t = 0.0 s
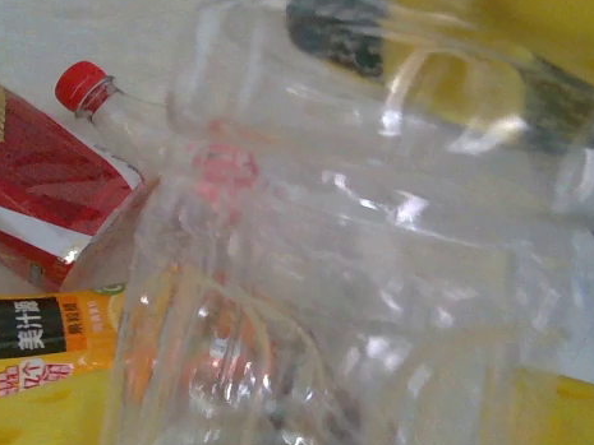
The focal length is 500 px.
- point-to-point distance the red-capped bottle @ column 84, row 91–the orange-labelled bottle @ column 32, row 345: 151 millimeters.
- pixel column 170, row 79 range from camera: 368 millimeters.
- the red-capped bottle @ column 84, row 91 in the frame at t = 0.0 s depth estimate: 282 millimeters.
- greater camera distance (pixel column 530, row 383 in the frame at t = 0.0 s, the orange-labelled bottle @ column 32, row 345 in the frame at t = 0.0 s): The orange-labelled bottle @ column 32, row 345 in the frame at t = 0.0 s.
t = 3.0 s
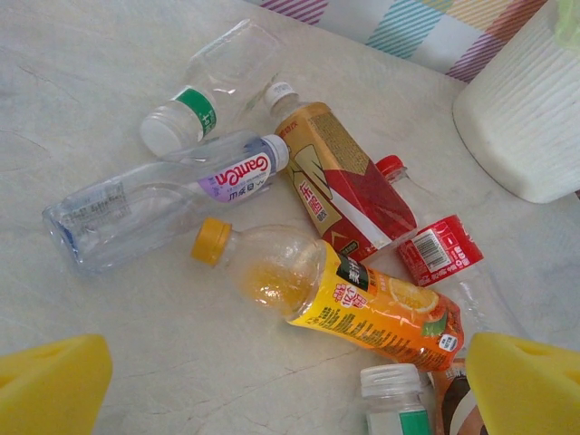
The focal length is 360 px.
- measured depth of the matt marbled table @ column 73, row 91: 288 millimeters.
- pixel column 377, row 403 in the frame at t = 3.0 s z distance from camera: 234 millimeters.
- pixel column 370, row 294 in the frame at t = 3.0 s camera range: 241 millimeters.
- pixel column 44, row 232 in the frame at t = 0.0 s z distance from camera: 216 millimeters.
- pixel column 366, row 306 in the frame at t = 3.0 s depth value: 238 millimeters.
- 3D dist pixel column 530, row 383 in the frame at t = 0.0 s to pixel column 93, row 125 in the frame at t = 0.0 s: 285 millimeters.
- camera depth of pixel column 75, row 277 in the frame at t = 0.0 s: 235 millimeters.
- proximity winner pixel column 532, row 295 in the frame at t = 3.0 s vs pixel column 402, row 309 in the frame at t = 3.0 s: Pixel column 402, row 309 in the frame at t = 3.0 s.
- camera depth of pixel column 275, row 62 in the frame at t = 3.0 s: 335 millimeters.
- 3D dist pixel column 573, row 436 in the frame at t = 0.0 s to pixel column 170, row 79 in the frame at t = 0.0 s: 353 millimeters.
